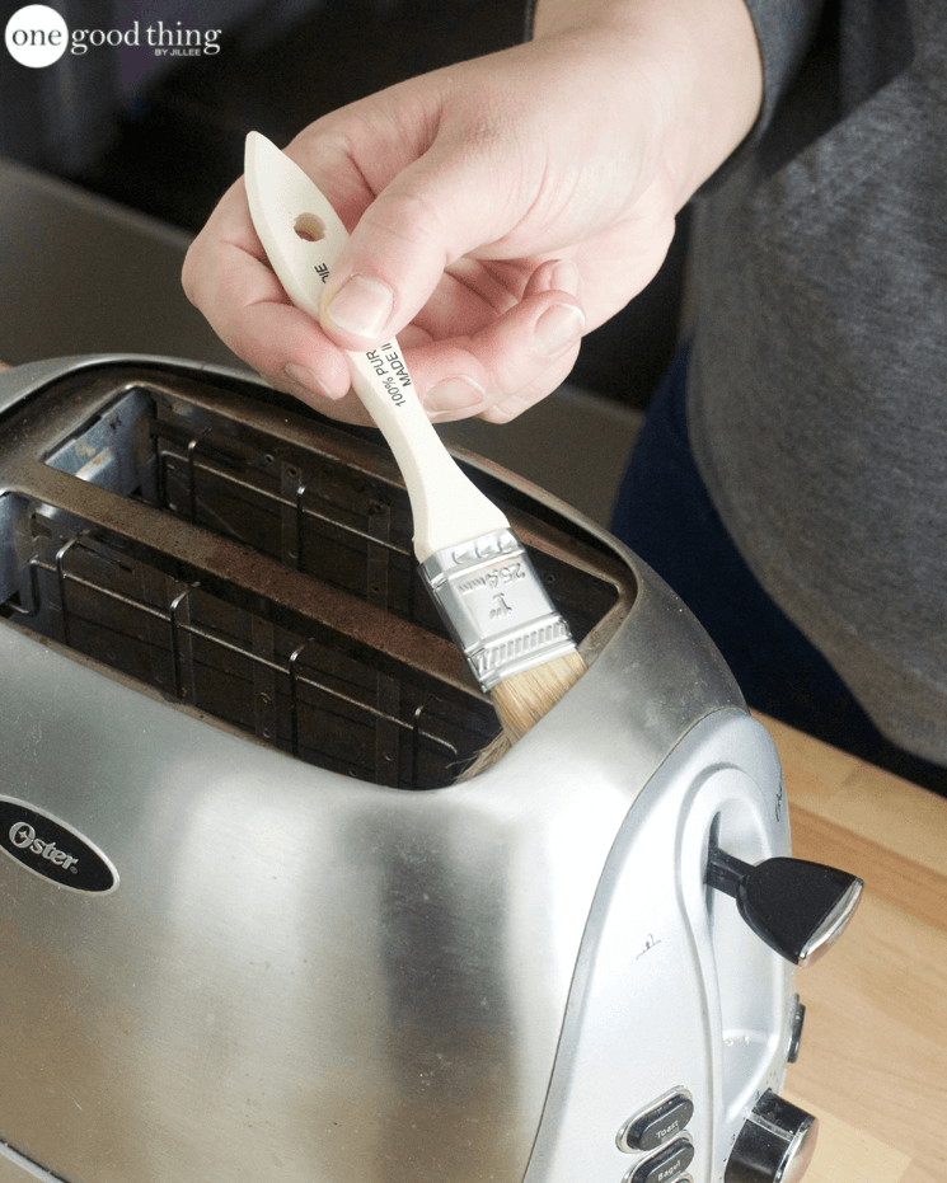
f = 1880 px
With the white brush handle near (371, 372) set to zero depth, the spot at pixel (940, 261) sits at 11.3 centimeters.
The camera depth at the paint brush is 46.1 centimeters.
The toaster lever near (788, 901) has a depth from the camera of 42.3 centimeters.
The spot at pixel (218, 959) lies at roughly 42.6 centimeters from the camera.
